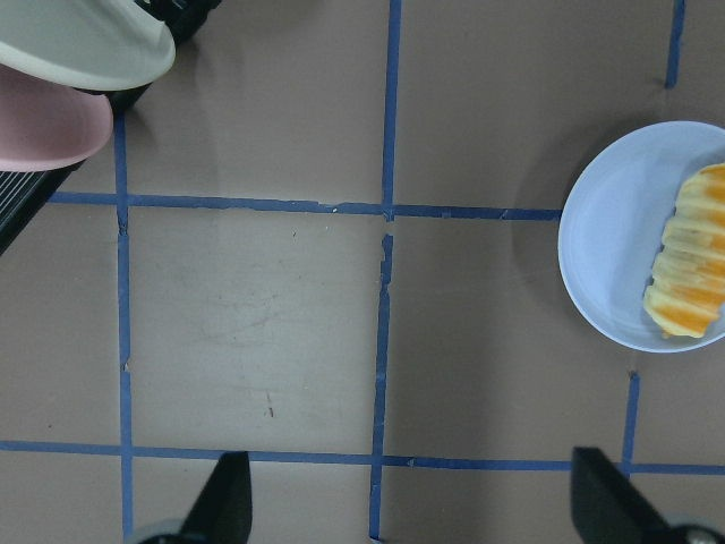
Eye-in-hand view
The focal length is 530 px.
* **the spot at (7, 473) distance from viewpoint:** 52.2 cm
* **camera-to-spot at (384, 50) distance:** 45.1 cm
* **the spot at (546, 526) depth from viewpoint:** 53.2 cm
